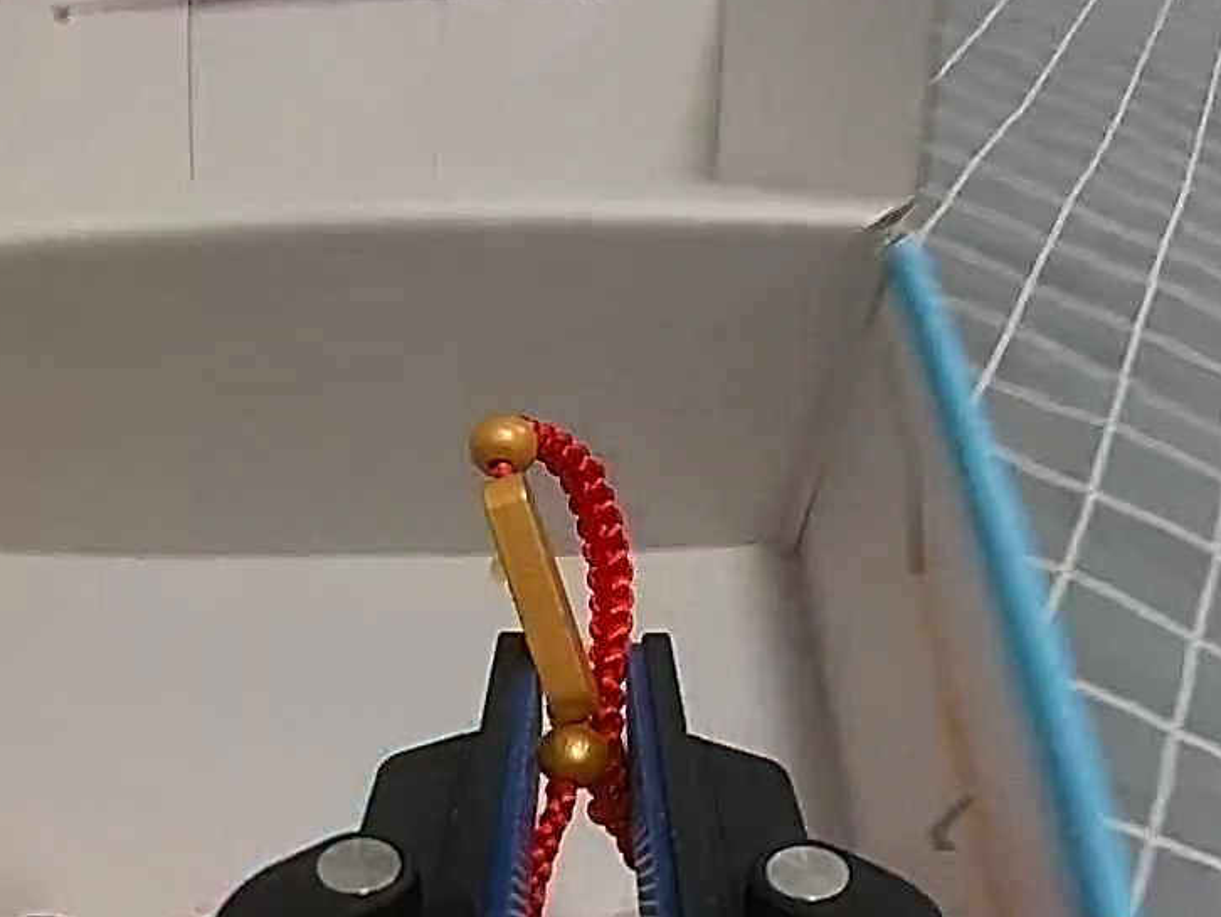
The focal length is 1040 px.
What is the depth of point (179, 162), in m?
0.40
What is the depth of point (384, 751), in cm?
24.9
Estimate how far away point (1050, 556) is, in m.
0.30
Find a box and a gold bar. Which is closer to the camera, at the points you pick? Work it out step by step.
Box: pixel (74, 310), depth: about 21.0 cm
Gold bar: pixel (523, 552), depth: about 11.4 cm
Compare the depths: 11.4 < 21.0
Closer to the camera: gold bar
